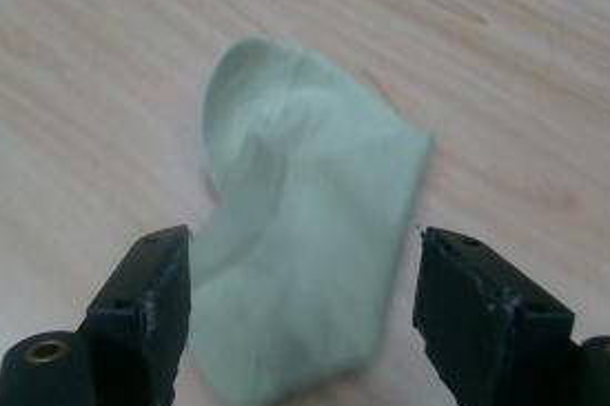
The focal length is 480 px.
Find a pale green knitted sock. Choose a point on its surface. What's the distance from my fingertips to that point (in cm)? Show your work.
Where the fingertips would meet: pixel (294, 271), depth ≈ 11.2 cm
Pale green knitted sock: pixel (313, 154), depth ≈ 19.2 cm
Forward = object depth - fingertip depth = 19.2 - 11.2 = 8.0 cm
Right of the fingertips ≈ 1.4 cm
Down from the fingertips ≈ -4.2 cm
Total distance = √(forward² + right² + down²) = √(8.0² + 1.4² + (-4.2)²) = 9.1 cm
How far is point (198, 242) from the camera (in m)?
0.17
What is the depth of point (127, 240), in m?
0.18
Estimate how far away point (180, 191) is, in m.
0.19
